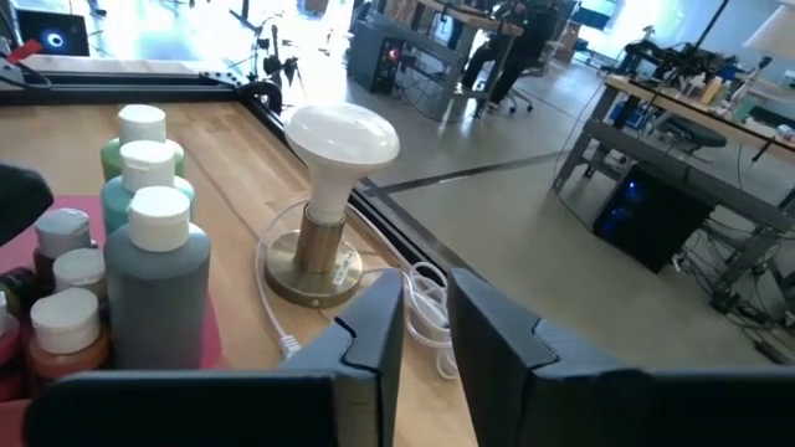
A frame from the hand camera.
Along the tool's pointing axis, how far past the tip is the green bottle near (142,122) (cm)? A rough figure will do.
Roughly 16 centimetres.
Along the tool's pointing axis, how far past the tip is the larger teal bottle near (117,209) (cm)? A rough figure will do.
Roughly 11 centimetres.
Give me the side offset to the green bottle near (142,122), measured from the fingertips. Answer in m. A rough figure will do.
Estimate: 0.17 metres left.
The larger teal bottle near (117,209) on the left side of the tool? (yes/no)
yes
